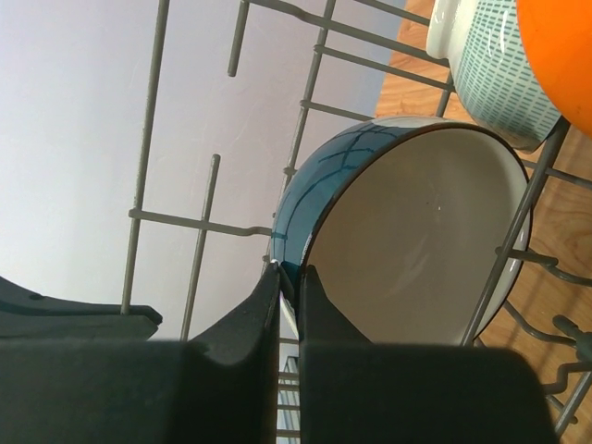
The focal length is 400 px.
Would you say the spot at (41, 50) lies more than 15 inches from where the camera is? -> yes
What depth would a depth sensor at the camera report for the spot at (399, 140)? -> roughly 5.1 inches
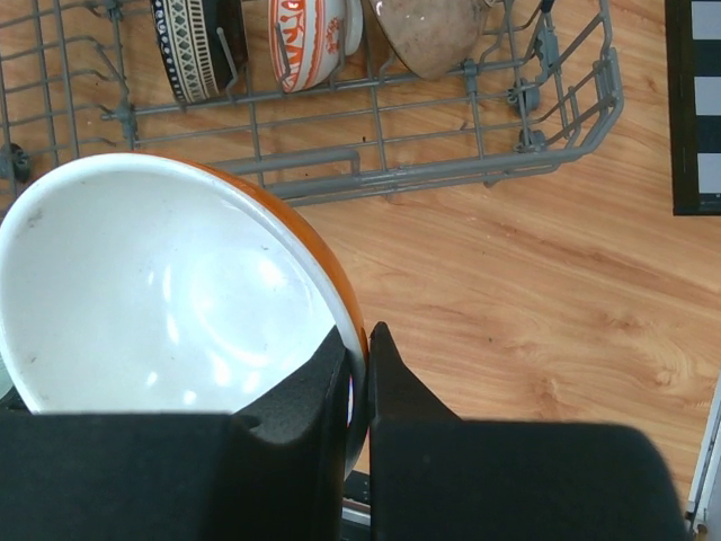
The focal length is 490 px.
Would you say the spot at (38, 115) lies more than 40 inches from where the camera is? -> no
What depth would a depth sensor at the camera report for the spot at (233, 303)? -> roughly 6.8 inches
